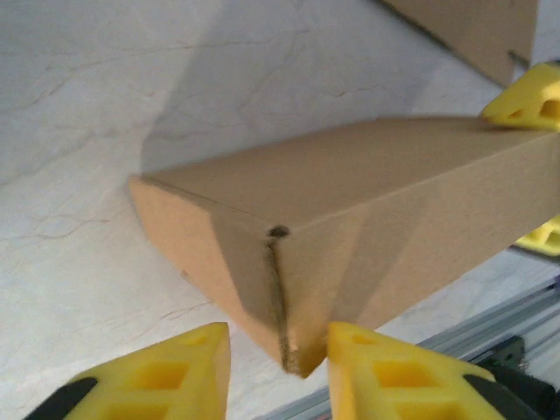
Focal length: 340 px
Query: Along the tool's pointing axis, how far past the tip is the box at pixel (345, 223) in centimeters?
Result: 1.0 centimeters
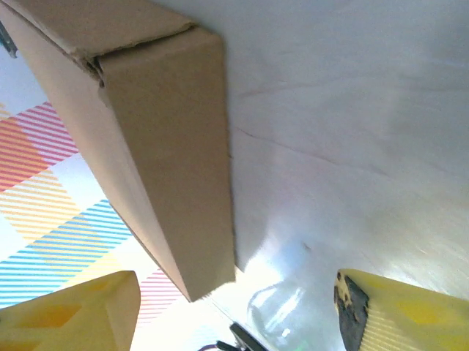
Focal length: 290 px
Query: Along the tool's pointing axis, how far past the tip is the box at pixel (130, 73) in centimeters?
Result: 1.9 centimeters
